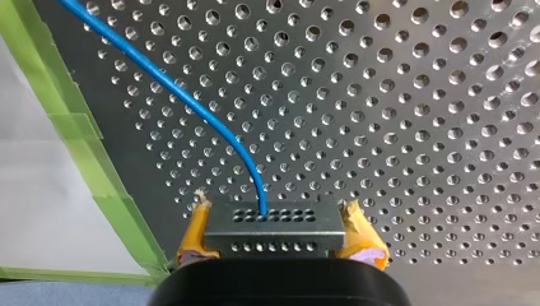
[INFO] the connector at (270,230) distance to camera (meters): 0.12
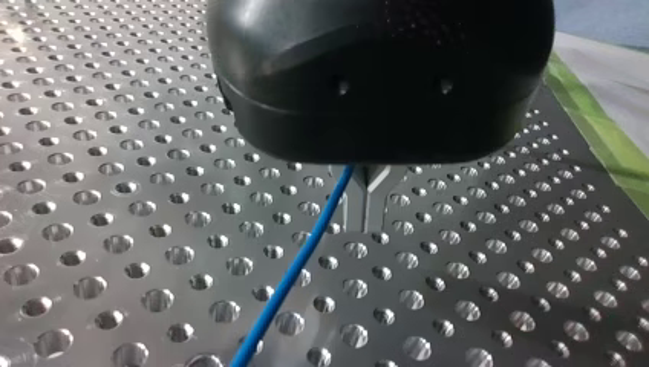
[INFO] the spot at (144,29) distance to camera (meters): 0.32
